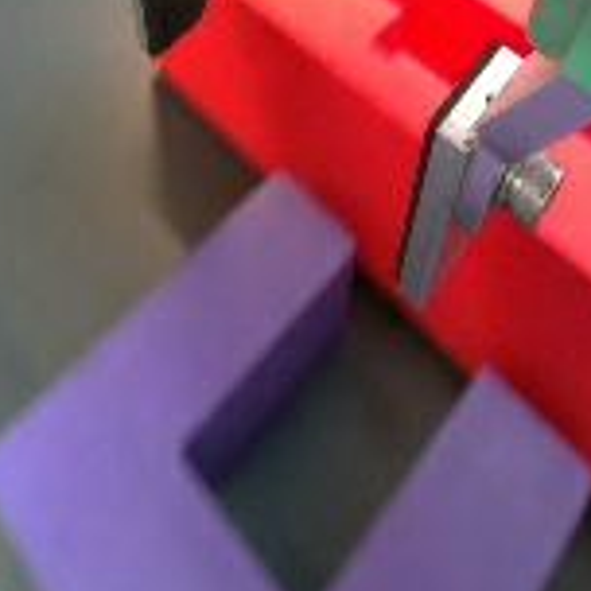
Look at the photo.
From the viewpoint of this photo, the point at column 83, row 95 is 23.2 centimeters away.
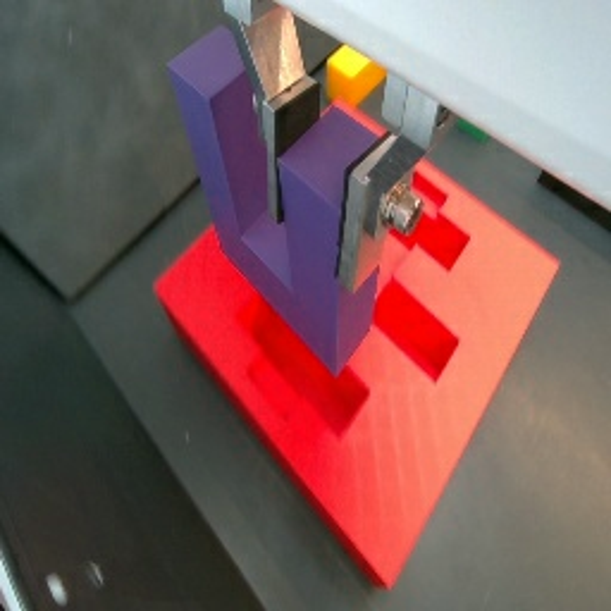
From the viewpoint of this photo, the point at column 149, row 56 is 36.8 centimeters away.
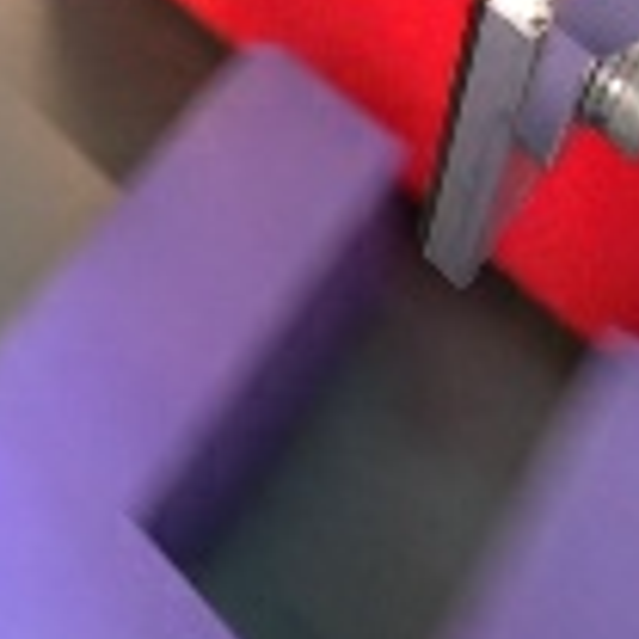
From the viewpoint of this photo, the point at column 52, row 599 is 12.5 centimeters away.
